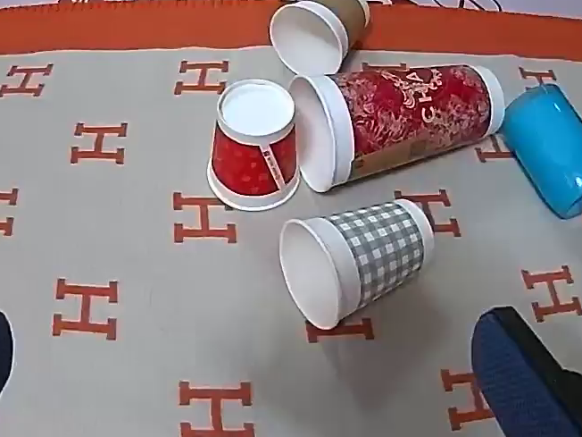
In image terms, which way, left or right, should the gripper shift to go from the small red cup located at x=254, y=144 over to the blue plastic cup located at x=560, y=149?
right
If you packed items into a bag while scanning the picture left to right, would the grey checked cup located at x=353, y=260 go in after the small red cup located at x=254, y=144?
yes
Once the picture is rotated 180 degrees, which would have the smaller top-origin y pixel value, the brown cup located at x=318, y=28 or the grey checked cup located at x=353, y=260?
the grey checked cup
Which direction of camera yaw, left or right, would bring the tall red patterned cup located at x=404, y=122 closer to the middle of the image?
right
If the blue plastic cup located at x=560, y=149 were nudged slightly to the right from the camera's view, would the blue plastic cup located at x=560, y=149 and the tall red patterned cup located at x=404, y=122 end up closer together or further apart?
further apart
